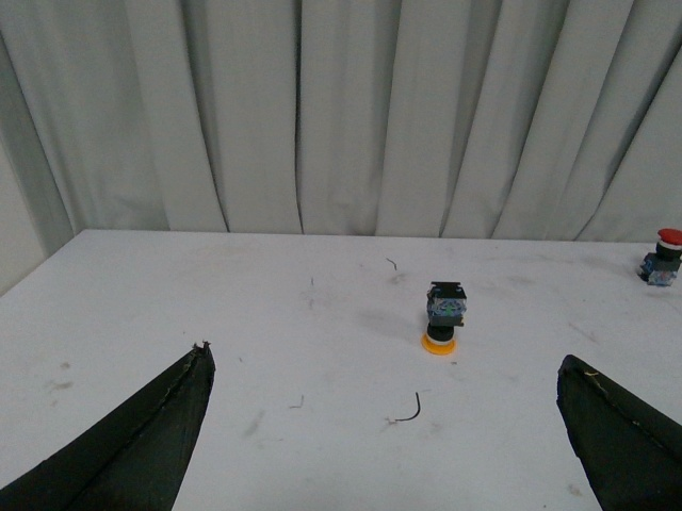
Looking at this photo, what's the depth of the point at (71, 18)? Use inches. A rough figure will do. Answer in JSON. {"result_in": 20}
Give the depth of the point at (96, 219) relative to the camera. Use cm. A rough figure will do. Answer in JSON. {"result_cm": 70}
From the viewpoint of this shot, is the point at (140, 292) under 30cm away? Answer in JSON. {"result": false}
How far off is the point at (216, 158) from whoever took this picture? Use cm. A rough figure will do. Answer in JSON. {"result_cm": 62}
